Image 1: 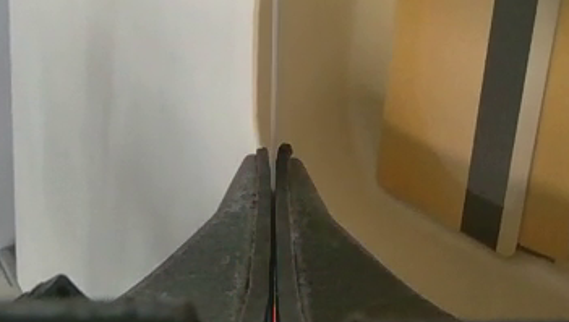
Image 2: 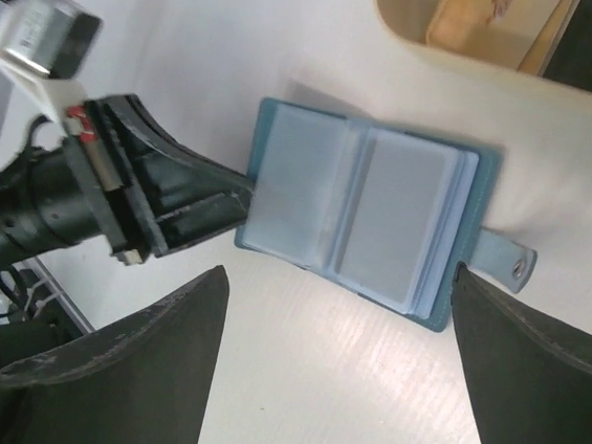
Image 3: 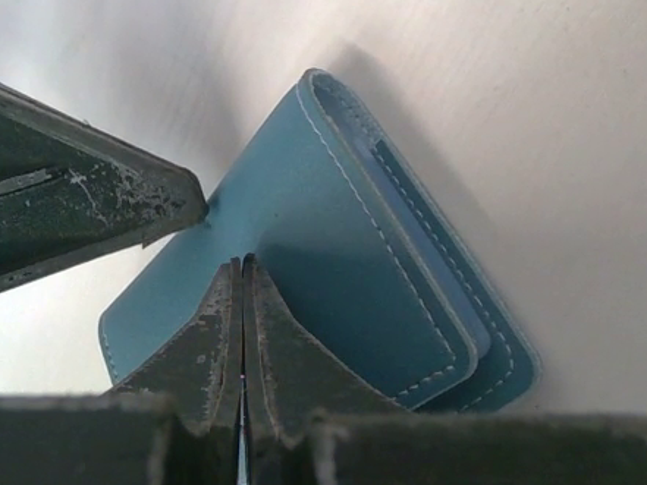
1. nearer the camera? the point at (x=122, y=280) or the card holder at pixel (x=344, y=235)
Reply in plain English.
The card holder at pixel (x=344, y=235).
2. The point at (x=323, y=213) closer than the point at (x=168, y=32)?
yes
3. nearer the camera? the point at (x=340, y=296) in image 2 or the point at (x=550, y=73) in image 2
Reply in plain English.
The point at (x=550, y=73) in image 2 is nearer.
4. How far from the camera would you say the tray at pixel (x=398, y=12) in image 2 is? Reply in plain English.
Around 240 mm.
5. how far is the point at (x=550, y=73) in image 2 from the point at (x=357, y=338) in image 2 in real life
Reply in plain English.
It comes to 183 mm.
